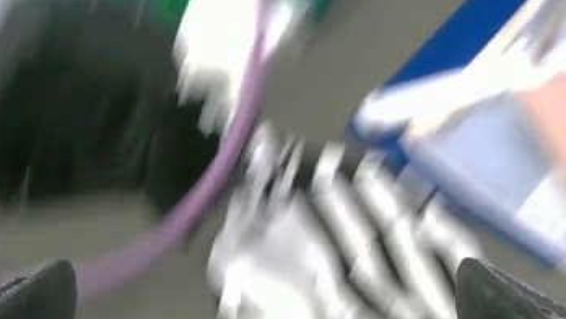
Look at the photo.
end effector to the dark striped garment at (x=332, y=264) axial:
20.6 centimetres
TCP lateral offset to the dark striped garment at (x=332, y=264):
right 4.8 centimetres
